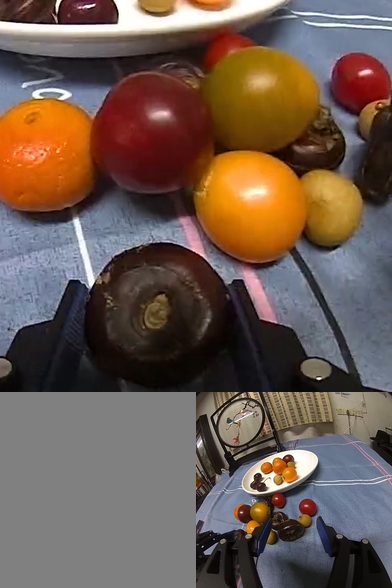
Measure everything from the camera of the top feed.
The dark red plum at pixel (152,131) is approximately 3.3 cm in width.
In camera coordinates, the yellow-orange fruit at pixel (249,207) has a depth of 11.9 cm.
